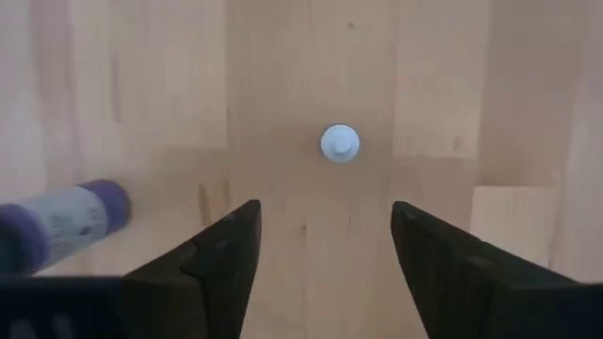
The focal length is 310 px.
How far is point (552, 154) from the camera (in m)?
0.155
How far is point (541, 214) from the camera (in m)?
0.158
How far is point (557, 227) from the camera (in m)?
0.158
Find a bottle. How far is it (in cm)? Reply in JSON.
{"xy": [55, 222], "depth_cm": 13.4}
